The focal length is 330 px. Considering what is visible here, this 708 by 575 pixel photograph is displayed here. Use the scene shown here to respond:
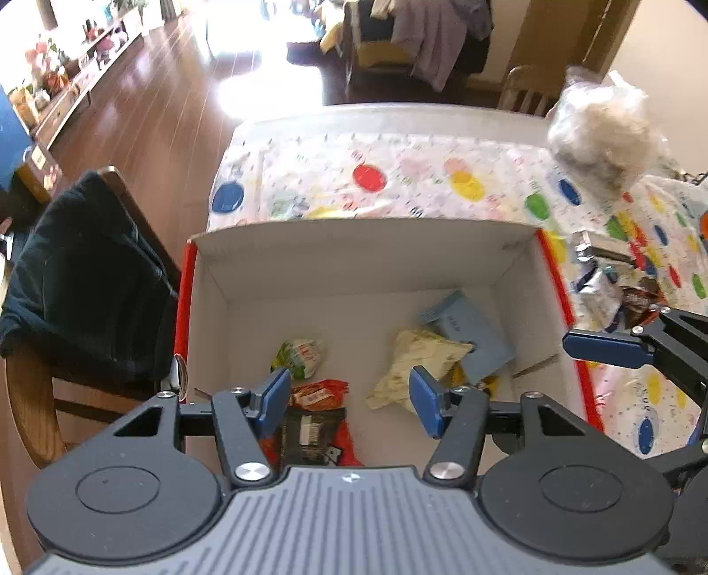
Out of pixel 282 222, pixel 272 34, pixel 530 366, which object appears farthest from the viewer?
pixel 272 34

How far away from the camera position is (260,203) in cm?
36.0

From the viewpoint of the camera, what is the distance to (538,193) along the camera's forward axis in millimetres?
401

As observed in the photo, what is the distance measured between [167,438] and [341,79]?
223.3cm

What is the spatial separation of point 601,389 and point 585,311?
9.7 cm

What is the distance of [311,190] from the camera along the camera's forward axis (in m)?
0.371

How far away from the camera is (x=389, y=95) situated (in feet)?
5.519

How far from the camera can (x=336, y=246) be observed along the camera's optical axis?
0.816ft

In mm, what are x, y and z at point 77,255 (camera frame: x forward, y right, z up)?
(336, -371, 55)

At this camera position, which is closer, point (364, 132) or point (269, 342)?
point (269, 342)

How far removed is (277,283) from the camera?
283 millimetres

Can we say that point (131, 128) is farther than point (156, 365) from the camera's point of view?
Yes

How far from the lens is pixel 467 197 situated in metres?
0.383

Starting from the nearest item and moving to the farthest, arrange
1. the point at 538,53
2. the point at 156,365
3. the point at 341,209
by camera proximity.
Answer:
the point at 341,209, the point at 156,365, the point at 538,53

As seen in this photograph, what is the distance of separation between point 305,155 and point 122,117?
219.2cm

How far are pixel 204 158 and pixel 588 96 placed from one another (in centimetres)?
158.7

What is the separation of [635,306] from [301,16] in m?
3.361

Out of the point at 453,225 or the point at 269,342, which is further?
the point at 269,342

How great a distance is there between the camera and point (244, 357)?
28.3cm

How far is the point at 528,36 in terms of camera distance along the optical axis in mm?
1422

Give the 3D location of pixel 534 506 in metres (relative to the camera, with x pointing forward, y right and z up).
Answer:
(0.042, 0.032, -0.036)

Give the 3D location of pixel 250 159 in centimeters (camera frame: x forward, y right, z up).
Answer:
(39.3, -13.0, 17.7)

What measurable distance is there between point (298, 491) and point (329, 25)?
216.4 centimetres
